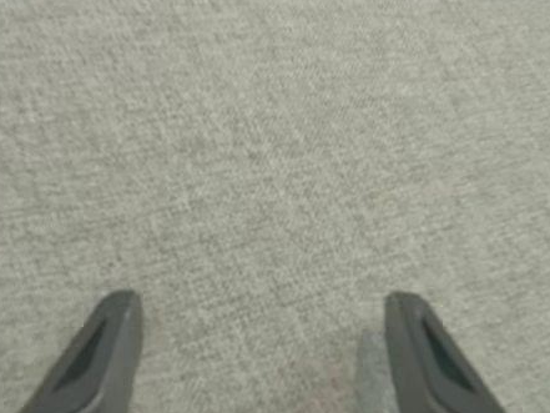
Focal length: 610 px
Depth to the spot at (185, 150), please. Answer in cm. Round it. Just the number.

11

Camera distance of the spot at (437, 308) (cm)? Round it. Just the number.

11

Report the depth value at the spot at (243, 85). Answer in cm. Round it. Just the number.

13

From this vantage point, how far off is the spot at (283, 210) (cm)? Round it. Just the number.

11

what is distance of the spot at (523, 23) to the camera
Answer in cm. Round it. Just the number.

17

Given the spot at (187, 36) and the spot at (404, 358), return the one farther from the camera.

spot at (187, 36)

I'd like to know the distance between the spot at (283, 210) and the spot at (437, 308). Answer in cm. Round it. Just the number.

3

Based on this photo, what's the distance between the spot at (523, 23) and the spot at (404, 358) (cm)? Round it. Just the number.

12

